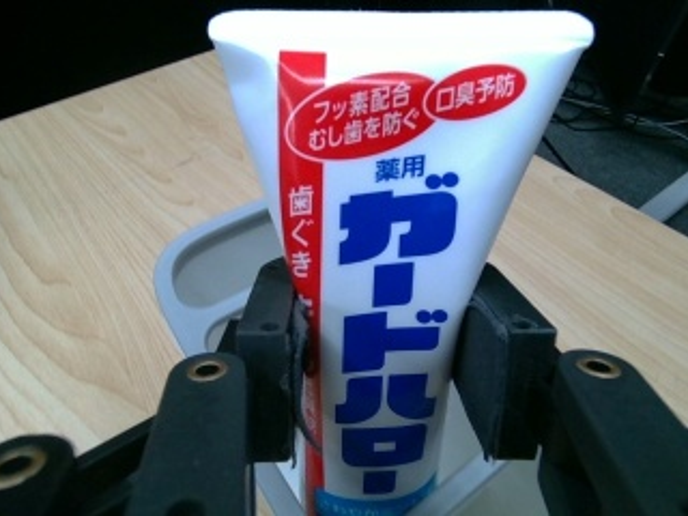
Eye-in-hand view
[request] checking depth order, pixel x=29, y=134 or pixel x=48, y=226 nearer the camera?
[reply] Pixel x=48, y=226.
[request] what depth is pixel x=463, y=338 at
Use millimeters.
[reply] 86 mm.
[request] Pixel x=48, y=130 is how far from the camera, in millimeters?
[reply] 394 mm.
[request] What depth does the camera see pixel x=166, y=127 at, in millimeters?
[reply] 399 mm.
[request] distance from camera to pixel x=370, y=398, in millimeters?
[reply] 89 mm.
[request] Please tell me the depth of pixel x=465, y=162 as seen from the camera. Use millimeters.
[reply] 70 mm.
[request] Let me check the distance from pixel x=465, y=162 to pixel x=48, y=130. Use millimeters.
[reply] 434 mm.
